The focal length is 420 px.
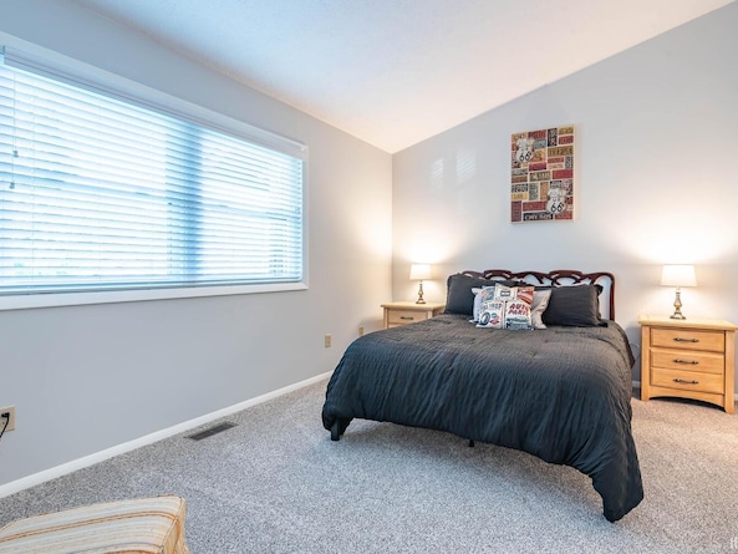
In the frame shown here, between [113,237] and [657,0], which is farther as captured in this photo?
[657,0]

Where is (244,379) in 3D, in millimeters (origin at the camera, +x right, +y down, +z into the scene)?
(-941, 774, 3182)

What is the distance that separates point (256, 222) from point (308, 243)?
551 mm

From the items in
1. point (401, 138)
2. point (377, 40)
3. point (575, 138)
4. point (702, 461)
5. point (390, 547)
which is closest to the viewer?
point (390, 547)

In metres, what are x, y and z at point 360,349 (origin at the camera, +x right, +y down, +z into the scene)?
(-0.05, 0.43, 2.49)

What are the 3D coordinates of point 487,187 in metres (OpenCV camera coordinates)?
(1.22, -0.92, 4.28)

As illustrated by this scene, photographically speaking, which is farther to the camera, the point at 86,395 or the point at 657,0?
the point at 657,0

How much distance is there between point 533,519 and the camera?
175 centimetres

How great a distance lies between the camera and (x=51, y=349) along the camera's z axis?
213cm

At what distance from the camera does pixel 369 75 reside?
10.7ft

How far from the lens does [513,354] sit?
7.19 ft

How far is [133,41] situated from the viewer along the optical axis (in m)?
2.43

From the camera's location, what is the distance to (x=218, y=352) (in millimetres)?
2980

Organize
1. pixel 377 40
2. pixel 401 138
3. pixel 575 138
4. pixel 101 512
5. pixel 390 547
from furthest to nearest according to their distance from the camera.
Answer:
pixel 401 138 > pixel 575 138 > pixel 377 40 > pixel 390 547 > pixel 101 512

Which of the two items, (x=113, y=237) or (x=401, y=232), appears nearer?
(x=113, y=237)

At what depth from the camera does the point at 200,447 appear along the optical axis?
2.48 meters

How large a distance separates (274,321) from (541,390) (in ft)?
7.19

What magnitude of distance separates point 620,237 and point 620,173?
22.1 inches

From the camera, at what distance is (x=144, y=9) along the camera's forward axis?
2251 mm

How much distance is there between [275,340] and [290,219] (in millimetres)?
1033

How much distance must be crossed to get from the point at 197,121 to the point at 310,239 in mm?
1339

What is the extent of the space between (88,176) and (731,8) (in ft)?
15.5

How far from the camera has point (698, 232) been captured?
11.2 feet
